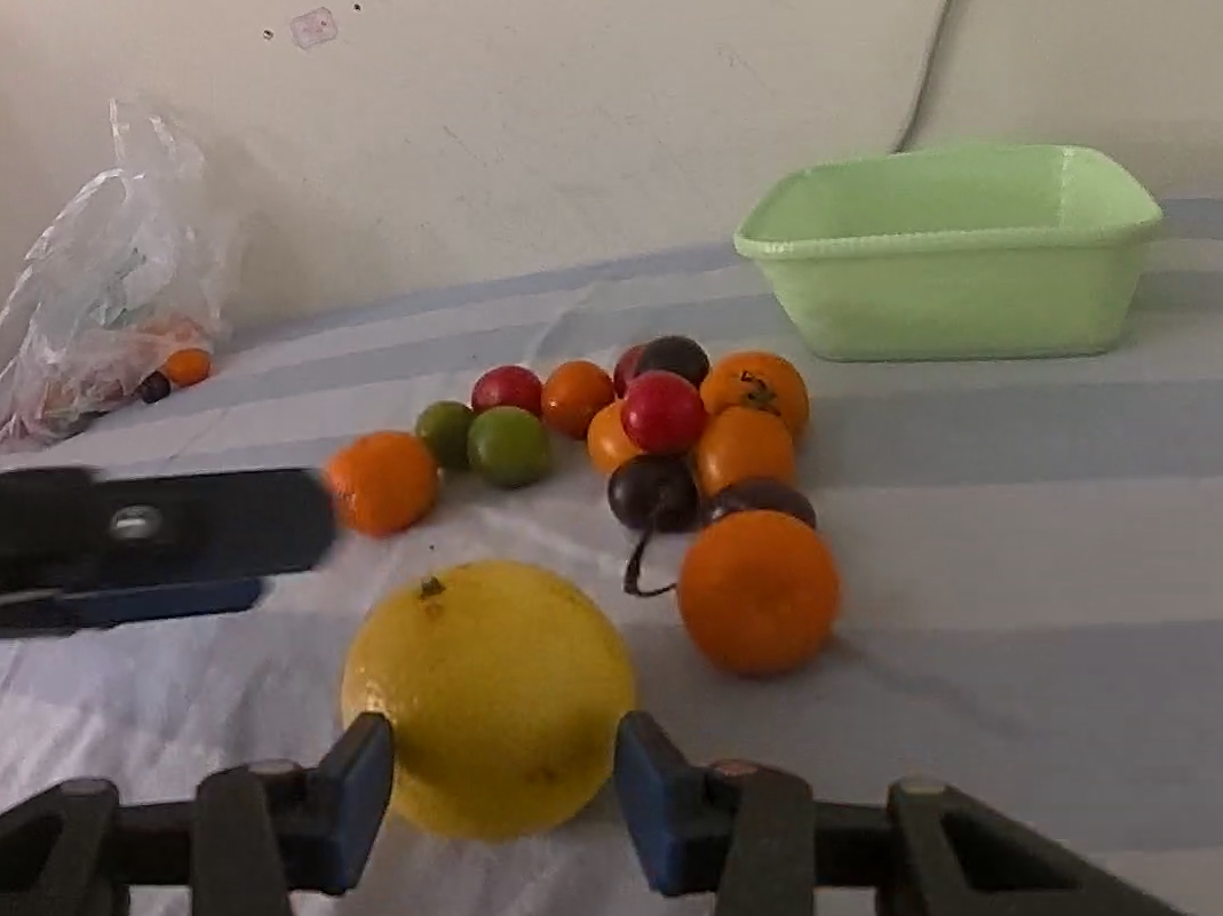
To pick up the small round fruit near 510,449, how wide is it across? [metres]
approximately 0.029 metres
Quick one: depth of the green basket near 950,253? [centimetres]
approximately 25.4 centimetres
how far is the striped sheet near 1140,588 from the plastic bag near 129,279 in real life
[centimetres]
approximately 65.3 centimetres
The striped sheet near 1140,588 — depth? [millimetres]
approximately 171 millimetres
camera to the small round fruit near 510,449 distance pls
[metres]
approximately 0.300 metres
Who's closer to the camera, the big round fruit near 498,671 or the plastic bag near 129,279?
the big round fruit
